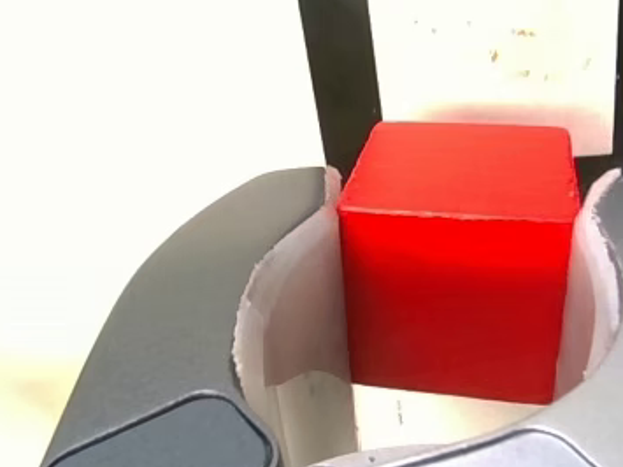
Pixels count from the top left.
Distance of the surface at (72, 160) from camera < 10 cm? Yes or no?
no

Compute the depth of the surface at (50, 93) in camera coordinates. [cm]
approximately 20.6 cm

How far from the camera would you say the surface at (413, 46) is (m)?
approximately 0.179 m

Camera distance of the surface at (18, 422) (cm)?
approximately 28.5 cm

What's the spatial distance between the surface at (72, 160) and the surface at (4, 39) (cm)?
approximately 3.9 cm

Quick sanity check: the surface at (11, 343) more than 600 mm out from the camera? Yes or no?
no

